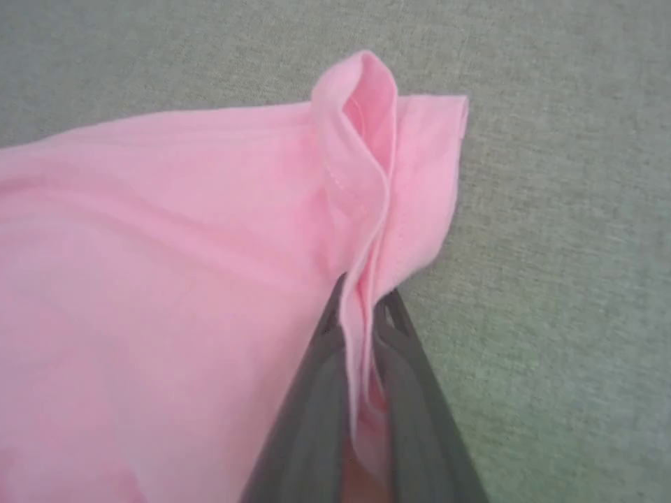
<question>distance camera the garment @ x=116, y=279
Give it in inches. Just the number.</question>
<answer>5.5</answer>
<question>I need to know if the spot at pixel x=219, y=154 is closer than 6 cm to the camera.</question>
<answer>no</answer>
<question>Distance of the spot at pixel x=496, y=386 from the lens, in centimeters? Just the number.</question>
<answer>11.0</answer>
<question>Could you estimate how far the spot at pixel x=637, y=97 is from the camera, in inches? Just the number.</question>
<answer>5.1</answer>
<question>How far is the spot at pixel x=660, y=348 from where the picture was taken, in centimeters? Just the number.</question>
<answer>10.3</answer>
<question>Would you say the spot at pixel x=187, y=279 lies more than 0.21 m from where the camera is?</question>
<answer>no</answer>
